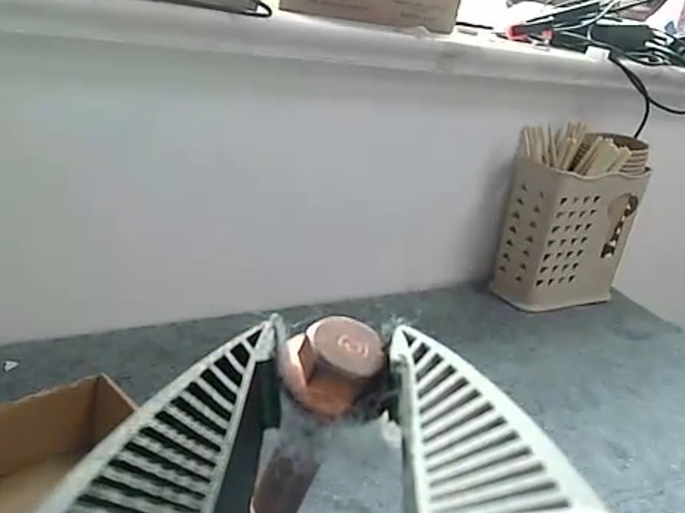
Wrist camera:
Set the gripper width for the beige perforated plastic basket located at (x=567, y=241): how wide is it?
0.144 m

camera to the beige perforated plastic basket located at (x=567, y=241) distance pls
0.708 m

